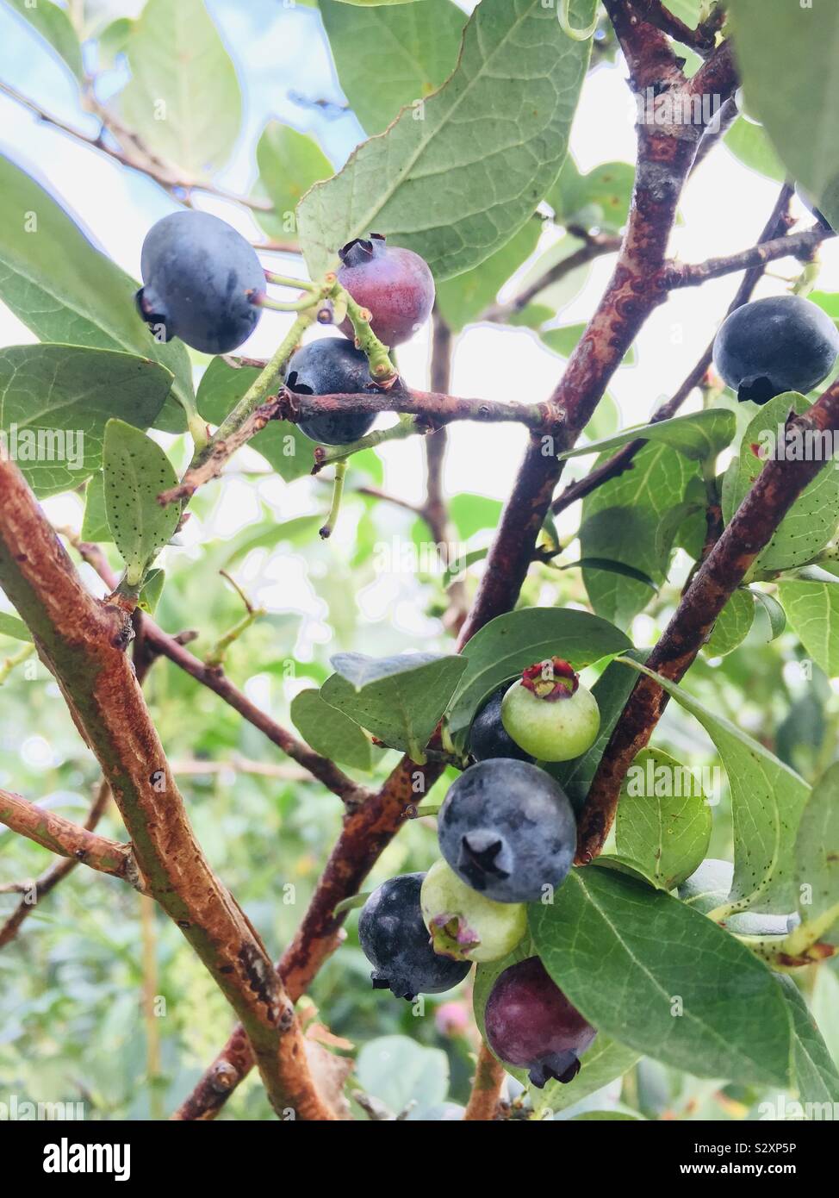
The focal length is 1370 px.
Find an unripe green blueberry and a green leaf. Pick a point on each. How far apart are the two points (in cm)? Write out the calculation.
Unripe green blueberry: at (468, 918), depth ≈ 14.3 cm
Green leaf: at (663, 977), depth ≈ 13.3 cm
Gap in the image plane ≈ 1.9 cm
Depth gap = 14.3 − 13.3 = 1.0 cm
Straight-line distance = √(gap in the image plane² + depth gap²) = √(1.9² + 1.0²) = 2.1 cm
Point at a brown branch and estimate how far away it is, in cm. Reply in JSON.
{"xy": [503, 553], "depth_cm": 17.4}
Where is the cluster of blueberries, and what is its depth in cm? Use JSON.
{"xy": [494, 874], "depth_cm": 13.4}
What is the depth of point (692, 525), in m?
0.18
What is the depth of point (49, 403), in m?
0.14
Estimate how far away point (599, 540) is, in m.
0.19
